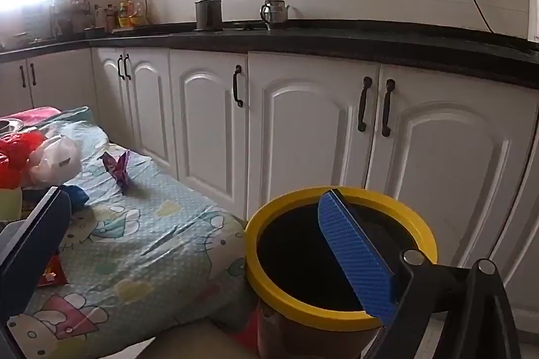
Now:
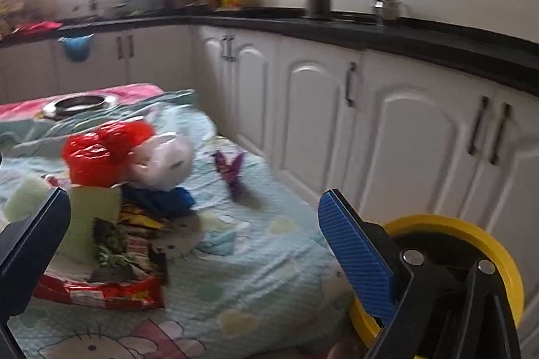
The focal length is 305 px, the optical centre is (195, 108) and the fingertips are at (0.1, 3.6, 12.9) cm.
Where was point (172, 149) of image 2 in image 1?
[60, 149]
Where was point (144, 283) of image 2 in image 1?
[49, 265]
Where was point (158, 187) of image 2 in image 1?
[50, 183]
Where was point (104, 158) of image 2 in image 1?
[5, 164]
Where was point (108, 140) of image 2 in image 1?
[8, 148]
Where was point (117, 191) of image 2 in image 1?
[19, 193]
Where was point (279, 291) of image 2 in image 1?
[166, 260]
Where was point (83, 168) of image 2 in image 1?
out of view
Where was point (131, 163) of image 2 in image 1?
[29, 168]
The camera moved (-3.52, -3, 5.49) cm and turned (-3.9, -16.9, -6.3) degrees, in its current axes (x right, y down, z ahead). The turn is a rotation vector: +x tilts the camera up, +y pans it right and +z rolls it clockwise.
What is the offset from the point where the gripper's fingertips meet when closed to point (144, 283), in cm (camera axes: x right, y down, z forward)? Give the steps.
Match in image 1: (49, 265)
Lens distortion: significant, but it mostly cancels in the depth
Corrected for the turn = (49, 265) rotated by (3.9, 16.9, 6.3) degrees = (138, 216)
Disparity in y = 216 - 283 = -67 px
Pixels from centre = 216 - 108 = 108 px
Depth = (focal length * move down - pixels from centre * move ahead) / disparity = (305 * (-3) - 108 * 5.49) / (-67) = (-915 - 592.92) / (-67) = -1507.92 / (-67) = 22.5 cm
Right of the camera ~ -4.3 cm
Down from the camera ~ 14.9 cm
Offset = (right, down, depth) - fingertips = (-4.3, 14.9, 22.5) - (0.1, 3.6, 12.9) = (-4.4, 11.3, 9.6) cm
If I closed now, would that point be between the fingertips? no
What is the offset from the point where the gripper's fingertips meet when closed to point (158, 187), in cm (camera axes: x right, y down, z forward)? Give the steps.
Match in image 1: (50, 183)
Lens distortion: too large to triangulate
Estimated depth ~ 29.9 cm
Right of the camera ~ -3.7 cm
Down from the camera ~ 8.0 cm
Offset = (right, down, depth) - fingertips = (-3.7, 8.0, 29.9) - (0.1, 3.6, 12.9) = (-3.8, 4.4, 17.0) cm
If I closed now, would that point be between the fingertips? no
